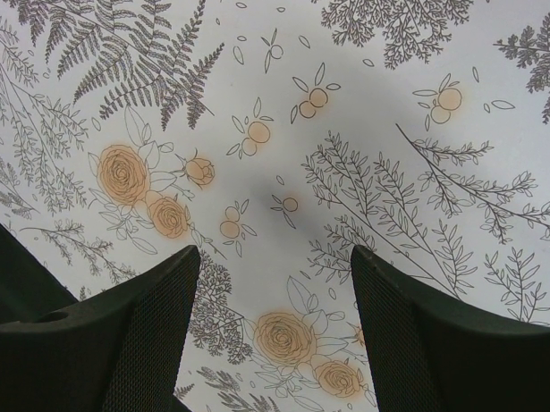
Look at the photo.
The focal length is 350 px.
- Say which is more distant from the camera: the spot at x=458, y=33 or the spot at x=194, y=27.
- The spot at x=194, y=27.
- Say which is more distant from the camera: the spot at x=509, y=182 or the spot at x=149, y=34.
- The spot at x=149, y=34.
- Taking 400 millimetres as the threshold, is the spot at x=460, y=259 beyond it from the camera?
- No.
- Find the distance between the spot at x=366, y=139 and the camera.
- 175 millimetres.
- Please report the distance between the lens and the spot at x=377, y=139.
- 173 millimetres.
